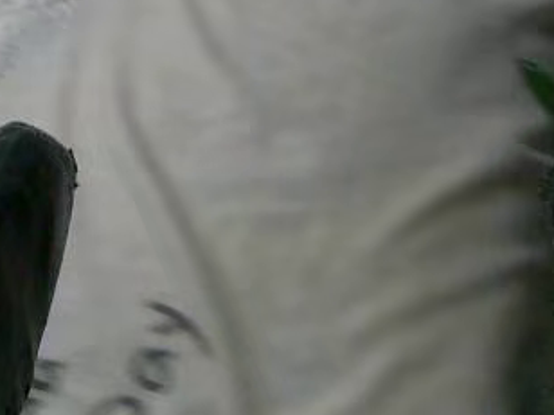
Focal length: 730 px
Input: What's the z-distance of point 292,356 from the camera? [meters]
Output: 0.308m.
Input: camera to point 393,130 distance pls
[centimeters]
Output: 36.4cm.
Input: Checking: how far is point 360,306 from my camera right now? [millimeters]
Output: 318mm.
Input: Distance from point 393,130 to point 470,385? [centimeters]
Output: 12.3cm.
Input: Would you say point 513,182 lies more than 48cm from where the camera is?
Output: No.
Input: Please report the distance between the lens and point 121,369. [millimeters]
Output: 308mm.
